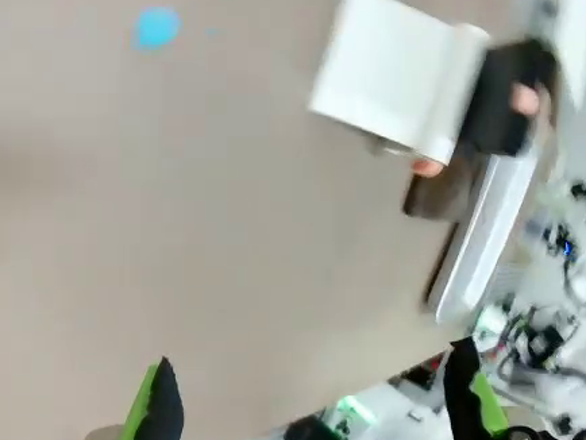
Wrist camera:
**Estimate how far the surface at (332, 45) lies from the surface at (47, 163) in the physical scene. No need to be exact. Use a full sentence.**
A string stretched from the surface at (47, 163) to the surface at (332, 45) would measure 22 centimeters.

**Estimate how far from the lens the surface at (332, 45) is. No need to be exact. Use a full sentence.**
Relative to the camera, the surface at (332, 45) sits at a depth of 35 centimeters.

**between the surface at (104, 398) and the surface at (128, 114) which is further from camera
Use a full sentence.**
Of the two, the surface at (104, 398) and the surface at (128, 114), the farther is the surface at (104, 398).

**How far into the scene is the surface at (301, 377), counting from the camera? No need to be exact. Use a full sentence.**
As far as I can tell, the surface at (301, 377) is 52 centimeters from the camera.

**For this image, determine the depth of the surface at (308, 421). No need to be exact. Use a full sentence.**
The surface at (308, 421) has a depth from the camera of 93 centimeters.

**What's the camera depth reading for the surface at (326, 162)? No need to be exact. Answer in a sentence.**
The distance between the camera and the surface at (326, 162) comes out to 40 centimeters.

